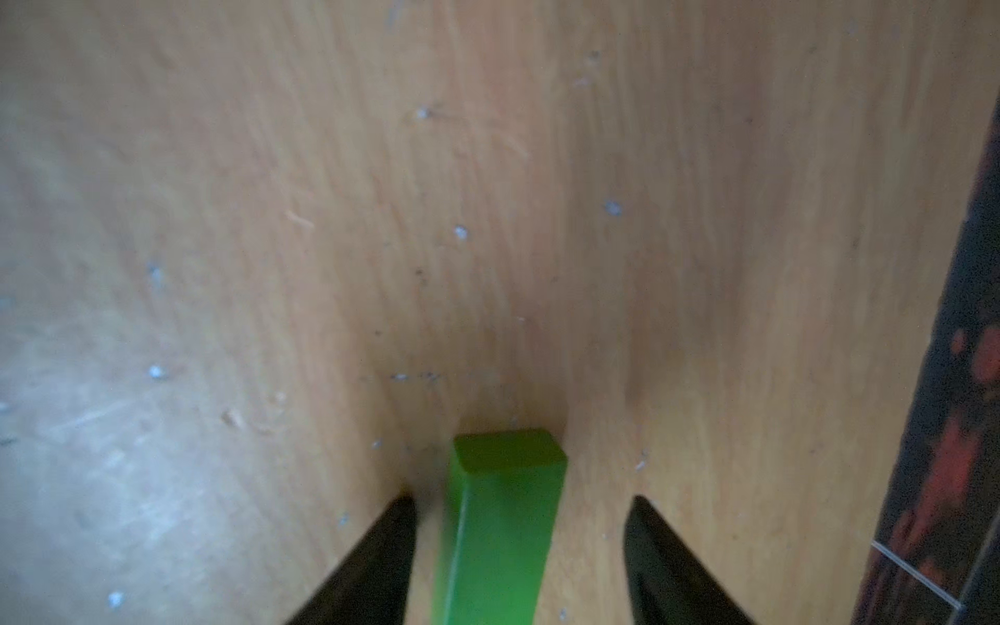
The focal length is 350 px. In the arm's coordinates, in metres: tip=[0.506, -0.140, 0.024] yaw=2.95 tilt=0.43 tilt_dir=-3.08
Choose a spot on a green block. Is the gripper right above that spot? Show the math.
Green block: pixel (500, 546)
Going straight down, the gripper lands at: (511, 514)
Offset right in the image ≈ -0.006 m
Offset up in the image ≈ -0.001 m
Image right, in the arm's axes = (cos(yaw), sin(yaw)) = (cos(2.95), sin(2.95)) = (-0.982, 0.190)
Image up, in the arm's axes = (-sin(yaw), cos(yaw)) = (-0.190, -0.982)
Move = offset right · image right + offset up · image up = -0.006 · (-0.982, 0.190) + (-0.001) · (-0.190, -0.982) = (0.006, 0.000) m
Goal = tip + move = (0.506, -0.140) + (0.006, 0.000) = (0.512, -0.140) m
Length of the move = √(0.006² + 0.000²) = 0.006 m
Lined up (within 0.02 m)? 0.006 < 0.02, so yes
